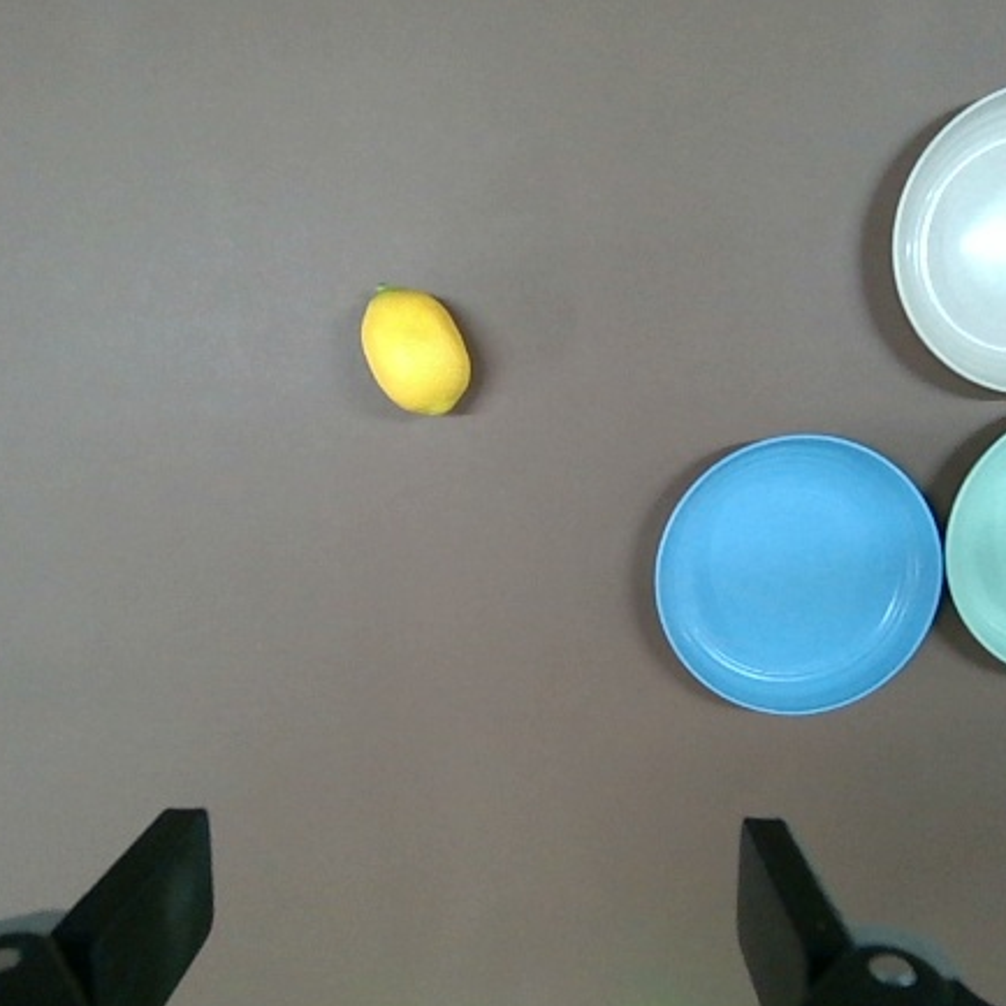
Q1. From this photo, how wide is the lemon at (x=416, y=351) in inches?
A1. 2.5 in

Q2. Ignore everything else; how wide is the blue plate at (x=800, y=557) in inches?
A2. Just about 7.7 in.

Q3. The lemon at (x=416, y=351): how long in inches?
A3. About 3.5 in.

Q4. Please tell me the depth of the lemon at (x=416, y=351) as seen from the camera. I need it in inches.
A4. 22.2 in, roughly.

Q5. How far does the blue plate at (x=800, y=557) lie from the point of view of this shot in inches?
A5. The camera is 25.0 in from the blue plate at (x=800, y=557).

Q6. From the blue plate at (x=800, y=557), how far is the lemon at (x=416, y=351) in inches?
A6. roughly 11.9 in

